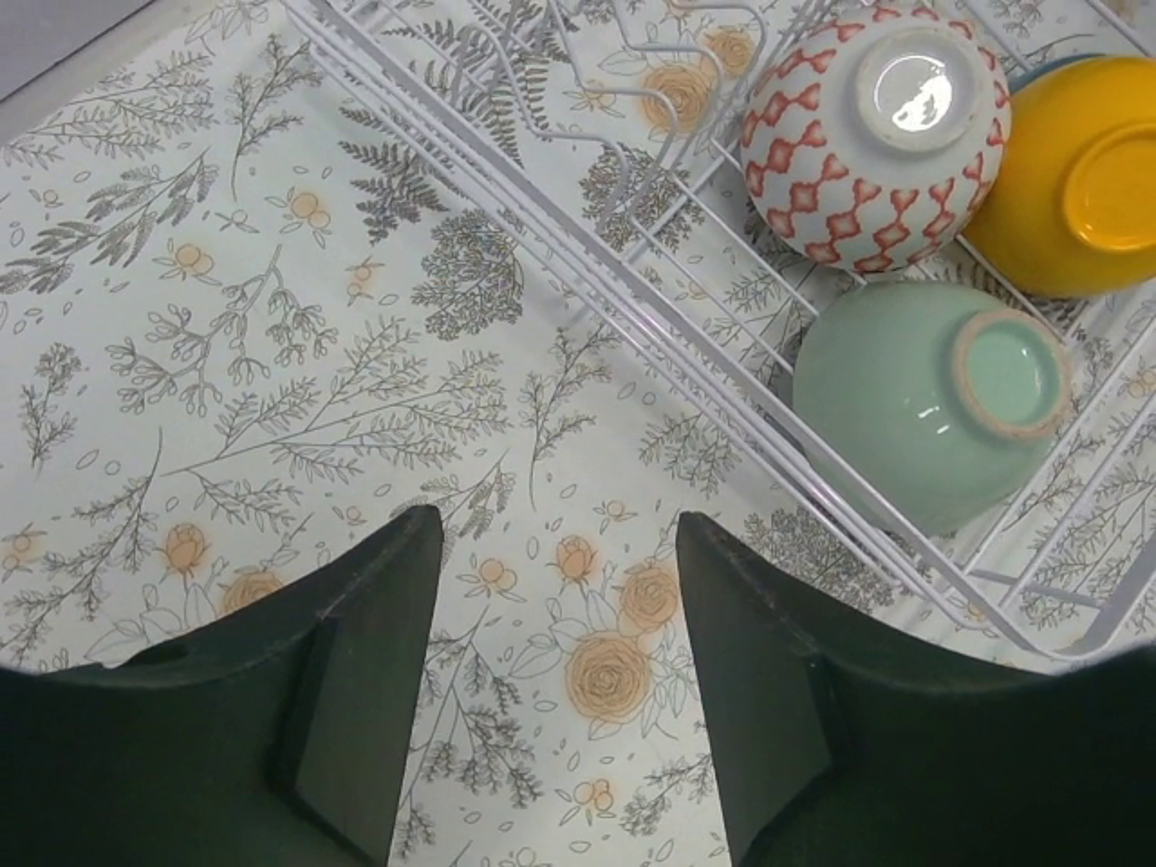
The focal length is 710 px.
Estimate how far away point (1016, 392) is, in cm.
27.6
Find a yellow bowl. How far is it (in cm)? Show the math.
Location: (1066, 224)
Endpoints: (1060, 69), (1060, 297)
Size in pixels = 297 − 69 = 228 px
True size ≈ 10.2 cm
Distance from the camera = focal length × true size / size in pixels = 710 × 10.2 / 228 = 31.8 cm
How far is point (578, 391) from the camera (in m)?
0.338
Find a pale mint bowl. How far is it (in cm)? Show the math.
Location: (936, 387)
Endpoints: (842, 297), (1030, 474)
Size in pixels = √((1030 − 842)² + (474 − 297)²) = 258 px
True size ≈ 10.6 cm
Distance from the camera = focal length × true size / size in pixels = 710 × 10.6 / 258 = 29.2 cm
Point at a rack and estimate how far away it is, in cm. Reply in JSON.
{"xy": [472, 85], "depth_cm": 35.2}
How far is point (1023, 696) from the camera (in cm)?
4.3
